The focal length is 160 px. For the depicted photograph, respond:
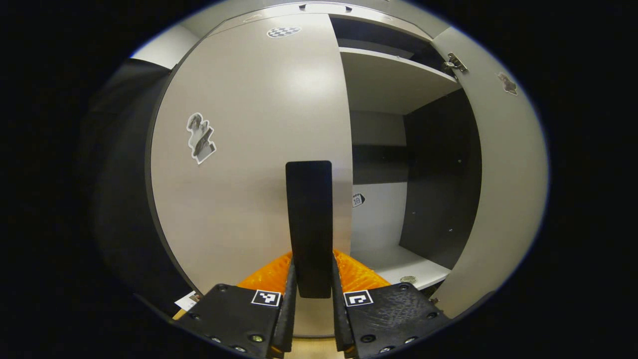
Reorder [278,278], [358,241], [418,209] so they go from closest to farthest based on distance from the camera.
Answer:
[278,278], [418,209], [358,241]

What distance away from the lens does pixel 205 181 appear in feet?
0.450

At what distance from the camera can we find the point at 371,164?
1.376ft

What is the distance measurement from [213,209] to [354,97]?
360 millimetres

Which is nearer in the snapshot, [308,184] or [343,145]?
[308,184]

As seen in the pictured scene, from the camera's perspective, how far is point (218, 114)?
0.132 m

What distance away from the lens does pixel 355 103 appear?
346mm

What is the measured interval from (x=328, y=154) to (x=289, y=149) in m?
0.037

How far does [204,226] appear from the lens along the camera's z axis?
0.141 meters

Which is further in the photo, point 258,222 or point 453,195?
point 453,195

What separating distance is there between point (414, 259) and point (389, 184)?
252mm

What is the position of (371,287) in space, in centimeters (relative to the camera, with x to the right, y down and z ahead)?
(3.0, 6.7, 6.6)

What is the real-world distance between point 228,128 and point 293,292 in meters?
0.166

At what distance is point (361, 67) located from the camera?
182 millimetres

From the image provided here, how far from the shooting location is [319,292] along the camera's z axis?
0.106m

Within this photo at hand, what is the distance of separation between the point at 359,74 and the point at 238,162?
246mm

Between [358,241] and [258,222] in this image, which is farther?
[358,241]

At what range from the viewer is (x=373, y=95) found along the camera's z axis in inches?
11.41

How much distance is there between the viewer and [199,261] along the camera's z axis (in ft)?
0.466

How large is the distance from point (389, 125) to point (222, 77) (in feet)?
1.423

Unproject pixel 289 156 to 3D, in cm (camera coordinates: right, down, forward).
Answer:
(-2.5, -2.6, 14.3)

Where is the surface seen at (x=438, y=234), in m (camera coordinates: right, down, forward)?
(0.274, 0.133, 0.262)

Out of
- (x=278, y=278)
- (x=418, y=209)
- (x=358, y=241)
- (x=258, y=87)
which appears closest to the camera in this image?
(x=278, y=278)
